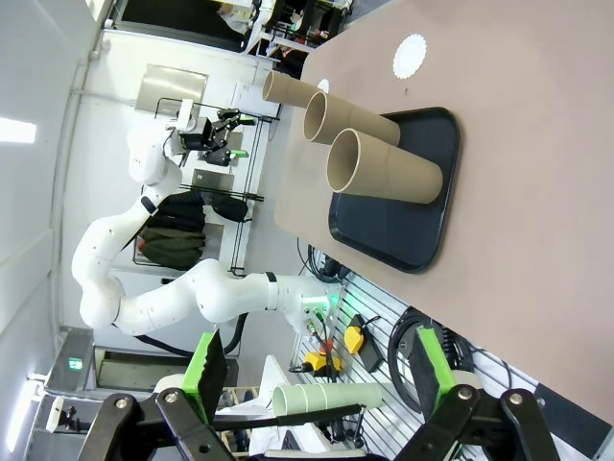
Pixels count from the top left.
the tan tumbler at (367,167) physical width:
7.3 cm
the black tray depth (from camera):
57.4 cm
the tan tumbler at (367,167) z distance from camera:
41.7 cm
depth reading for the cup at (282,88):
84.6 cm
